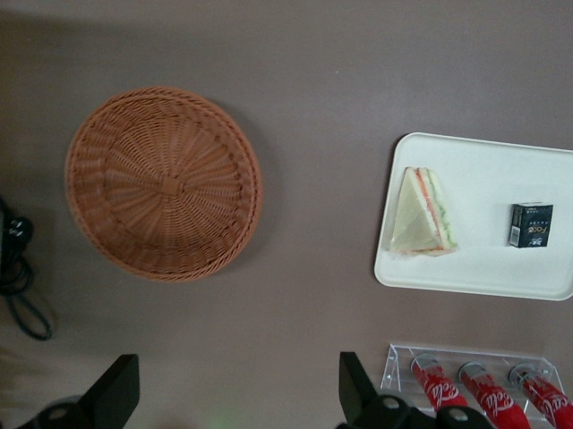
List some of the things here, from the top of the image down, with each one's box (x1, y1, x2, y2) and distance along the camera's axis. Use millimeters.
1. brown wicker basket: [66, 87, 262, 282]; 552 mm
2. white tray: [374, 133, 573, 300]; 580 mm
3. sandwich: [389, 167, 458, 256]; 565 mm
4. small black box: [509, 203, 553, 248]; 570 mm
5. red soda can: [411, 353, 468, 412]; 569 mm
6. red soda can: [458, 362, 530, 429]; 560 mm
7. red soda can: [509, 364, 573, 429]; 577 mm

